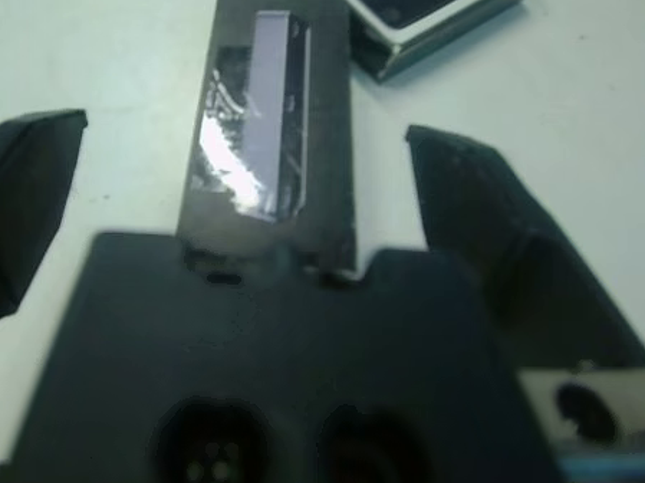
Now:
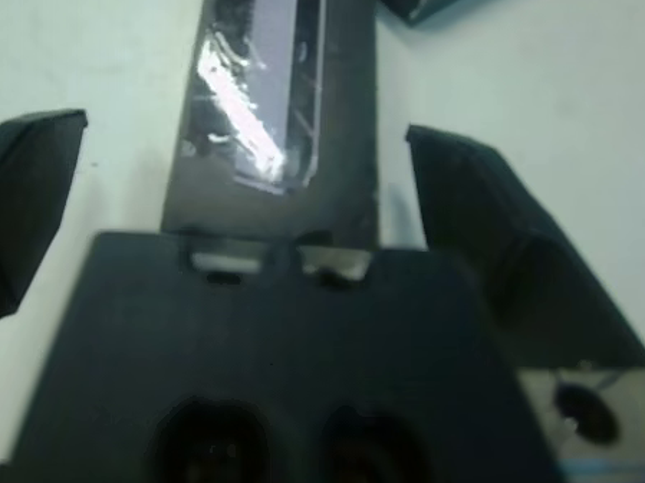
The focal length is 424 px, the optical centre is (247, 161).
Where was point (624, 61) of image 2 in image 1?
[556, 115]
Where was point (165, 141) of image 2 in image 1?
[173, 177]
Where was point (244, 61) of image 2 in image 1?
[243, 109]
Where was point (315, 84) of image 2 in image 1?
[302, 130]
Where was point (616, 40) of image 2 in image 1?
[549, 98]
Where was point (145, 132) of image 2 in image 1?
[152, 169]
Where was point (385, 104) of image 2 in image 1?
[359, 148]
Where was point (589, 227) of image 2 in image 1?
hidden
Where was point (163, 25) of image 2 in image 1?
[167, 75]
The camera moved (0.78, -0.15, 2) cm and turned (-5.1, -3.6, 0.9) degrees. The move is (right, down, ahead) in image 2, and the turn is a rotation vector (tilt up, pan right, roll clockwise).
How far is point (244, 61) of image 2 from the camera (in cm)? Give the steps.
In image 1: (243, 109)
Lens distortion: small
Corrected for the turn = (243, 109) rotated by (5.1, 3.6, -0.9) degrees = (269, 70)
Parallax in x = 269 - 244 = 25 px
Pixels from centre = 269 - 247 = 22 px
Depth = (focal length * move right - pixels from centre * move ahead) / parallax = (424 * 0.78 - 22 * 2) / 25 = (330.72 - 44) / 25 = 286.72 / 25 = 11.5 cm
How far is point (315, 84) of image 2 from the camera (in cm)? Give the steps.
In image 1: (302, 130)
Lens distortion: small
Corrected for the turn = (302, 130) rotated by (5.1, 3.6, -0.9) degrees = (329, 90)
Parallax in x = 329 - 315 = 14 px
Pixels from centre = 329 - 247 = 82 px
Depth = (focal length * move right - pixels from centre * move ahead) / parallax = (424 * 0.78 - 82 * 2) / 14 = (330.72 - 164) / 14 = 166.72 / 14 = 11.9 cm
